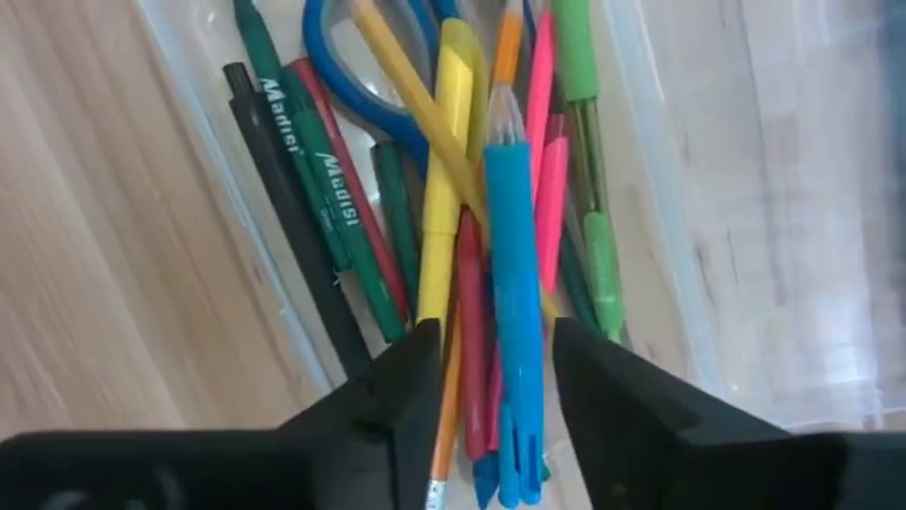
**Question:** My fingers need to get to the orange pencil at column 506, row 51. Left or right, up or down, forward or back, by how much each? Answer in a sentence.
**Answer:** Using the gripper's own axes, the move from the fingertips to the orange pencil at column 506, row 51 is 6 millimeters to the right, 66 millimeters up and 64 millimeters forward.

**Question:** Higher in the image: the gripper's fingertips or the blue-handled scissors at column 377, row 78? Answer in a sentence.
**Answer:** In the image, the blue-handled scissors at column 377, row 78 appears higher than the gripper's fingertips.

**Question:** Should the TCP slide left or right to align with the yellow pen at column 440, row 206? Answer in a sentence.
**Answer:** For alignment with the yellow pen at column 440, row 206, the direction of travel is left.

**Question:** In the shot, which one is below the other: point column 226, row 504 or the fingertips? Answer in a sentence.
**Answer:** In the shot, point column 226, row 504 is below the fingertips.

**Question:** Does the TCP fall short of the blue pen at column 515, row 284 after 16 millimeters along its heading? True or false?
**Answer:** True

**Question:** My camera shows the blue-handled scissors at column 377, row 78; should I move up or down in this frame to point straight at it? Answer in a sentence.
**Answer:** For the jaws to point directly at the blue-handled scissors at column 377, row 78, the camera frame direction is up.

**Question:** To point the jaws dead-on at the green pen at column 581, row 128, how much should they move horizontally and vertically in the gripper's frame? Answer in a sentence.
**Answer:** In the tool frame, pointing the fingers straight at the green pen at column 581, row 128 calls for a shift of 34 millimeters to the right and 42 millimeters up.

